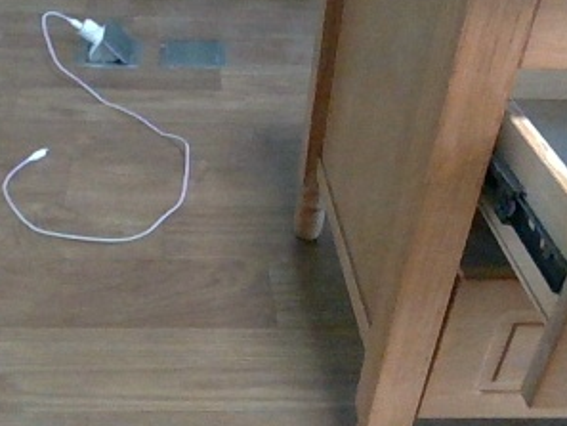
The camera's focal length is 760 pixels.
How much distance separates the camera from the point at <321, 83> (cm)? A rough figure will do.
84

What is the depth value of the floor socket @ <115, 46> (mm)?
1429

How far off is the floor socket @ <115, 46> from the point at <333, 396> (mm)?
898

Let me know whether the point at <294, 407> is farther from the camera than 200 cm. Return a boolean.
false

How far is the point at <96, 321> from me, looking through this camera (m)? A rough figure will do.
0.84

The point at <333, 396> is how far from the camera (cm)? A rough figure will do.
78

